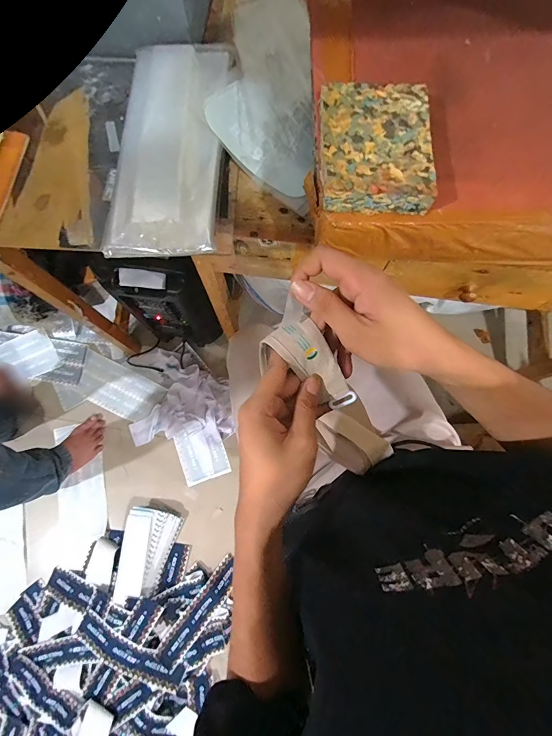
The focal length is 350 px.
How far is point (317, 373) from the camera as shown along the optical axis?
0.32 metres

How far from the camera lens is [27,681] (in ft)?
3.28

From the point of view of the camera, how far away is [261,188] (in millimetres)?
524

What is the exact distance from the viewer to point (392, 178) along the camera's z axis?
336mm

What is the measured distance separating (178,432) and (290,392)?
0.95 metres

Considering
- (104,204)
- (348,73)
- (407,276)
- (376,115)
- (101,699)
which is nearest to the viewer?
(376,115)

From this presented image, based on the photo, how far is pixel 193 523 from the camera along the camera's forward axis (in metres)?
1.13

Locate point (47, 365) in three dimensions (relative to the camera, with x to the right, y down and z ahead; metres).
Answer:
(-0.812, -0.010, 1.252)

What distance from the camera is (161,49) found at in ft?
1.83

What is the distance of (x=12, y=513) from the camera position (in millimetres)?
1124

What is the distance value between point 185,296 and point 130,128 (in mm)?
400

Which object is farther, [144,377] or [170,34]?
[144,377]

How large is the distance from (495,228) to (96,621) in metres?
1.31

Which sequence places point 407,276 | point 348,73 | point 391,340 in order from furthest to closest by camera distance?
1. point 407,276
2. point 348,73
3. point 391,340

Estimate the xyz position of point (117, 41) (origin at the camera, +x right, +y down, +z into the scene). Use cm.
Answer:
(-25.6, -52.9, 57.0)

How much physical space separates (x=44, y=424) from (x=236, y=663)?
1.21 meters

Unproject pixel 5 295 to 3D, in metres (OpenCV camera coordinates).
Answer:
(-0.823, -0.220, 1.072)

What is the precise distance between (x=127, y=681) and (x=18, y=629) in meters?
0.38

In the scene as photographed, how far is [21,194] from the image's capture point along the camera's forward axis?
52.6 centimetres

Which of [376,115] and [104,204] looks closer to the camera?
[376,115]

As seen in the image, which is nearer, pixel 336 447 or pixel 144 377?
pixel 336 447

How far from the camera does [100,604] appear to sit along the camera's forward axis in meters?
1.02

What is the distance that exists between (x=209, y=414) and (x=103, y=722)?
88.2 cm
